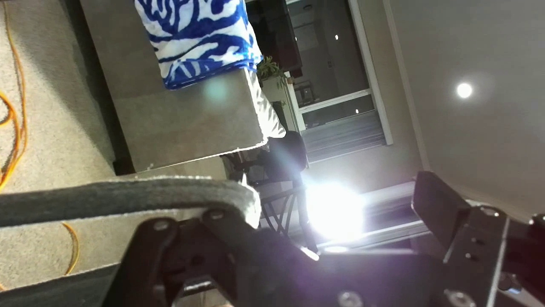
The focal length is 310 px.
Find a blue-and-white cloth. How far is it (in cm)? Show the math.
Location: (201, 34)
Edge pixels: (152, 45), (249, 22)
Apparent size = √((249 − 152)² + (45 − 22)²) = 100 px
Real size ≈ 41.0 cm
Distance = focal length × real size / apparent size = 310 × 41.0 / 100 = 127.1 cm
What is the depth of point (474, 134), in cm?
275.8
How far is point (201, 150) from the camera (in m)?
1.37
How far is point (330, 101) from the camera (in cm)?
421.9
